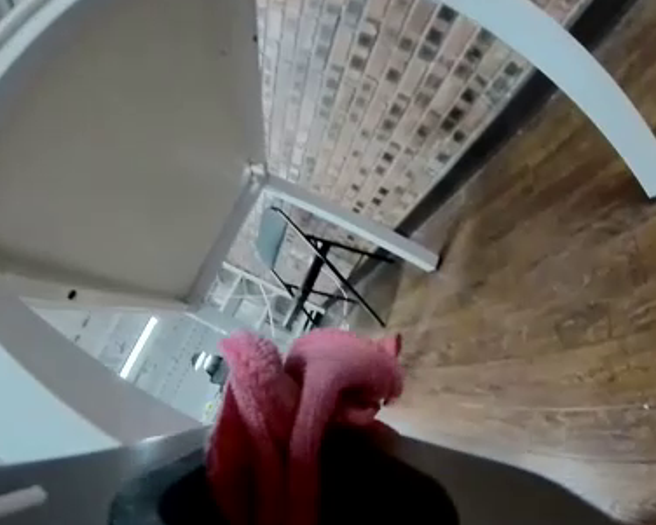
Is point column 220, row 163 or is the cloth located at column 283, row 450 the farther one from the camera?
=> point column 220, row 163
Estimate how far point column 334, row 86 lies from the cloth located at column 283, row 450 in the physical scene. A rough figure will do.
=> 1082 mm
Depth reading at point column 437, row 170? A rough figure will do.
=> 1026 mm
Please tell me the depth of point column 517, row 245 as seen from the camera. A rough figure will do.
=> 592 mm
